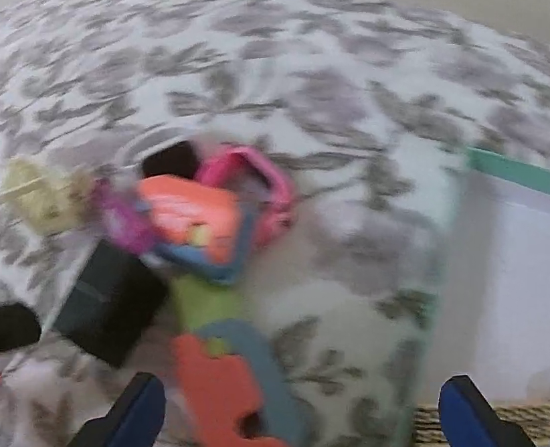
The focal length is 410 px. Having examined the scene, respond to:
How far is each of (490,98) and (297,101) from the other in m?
0.148

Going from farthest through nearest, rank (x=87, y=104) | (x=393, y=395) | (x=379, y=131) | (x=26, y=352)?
(x=87, y=104)
(x=379, y=131)
(x=26, y=352)
(x=393, y=395)

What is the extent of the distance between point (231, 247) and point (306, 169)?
0.086m

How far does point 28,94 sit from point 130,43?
11.9 centimetres

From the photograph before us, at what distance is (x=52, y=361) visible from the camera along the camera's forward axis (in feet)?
0.634

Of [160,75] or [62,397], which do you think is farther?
[160,75]

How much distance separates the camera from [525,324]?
174 millimetres

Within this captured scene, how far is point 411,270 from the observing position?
0.202 m

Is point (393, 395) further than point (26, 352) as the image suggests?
No

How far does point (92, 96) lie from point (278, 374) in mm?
293

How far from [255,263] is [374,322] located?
0.068 meters

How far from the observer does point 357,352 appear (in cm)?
18.2

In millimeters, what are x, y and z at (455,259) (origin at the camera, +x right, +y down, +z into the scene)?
(94, 17, 200)

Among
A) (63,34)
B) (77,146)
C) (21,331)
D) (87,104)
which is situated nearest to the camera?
(21,331)

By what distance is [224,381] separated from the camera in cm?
16.1

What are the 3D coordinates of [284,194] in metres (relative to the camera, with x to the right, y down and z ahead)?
(0.005, -0.015, 0.218)

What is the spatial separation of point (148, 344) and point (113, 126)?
7.15 inches

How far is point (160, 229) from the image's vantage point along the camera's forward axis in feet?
0.670

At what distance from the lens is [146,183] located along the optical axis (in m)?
0.217

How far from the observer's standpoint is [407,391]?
16.8 centimetres

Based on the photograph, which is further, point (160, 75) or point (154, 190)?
point (160, 75)

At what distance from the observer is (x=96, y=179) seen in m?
0.248

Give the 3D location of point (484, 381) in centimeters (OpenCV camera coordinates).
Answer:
(9.7, 7.2, 16.2)
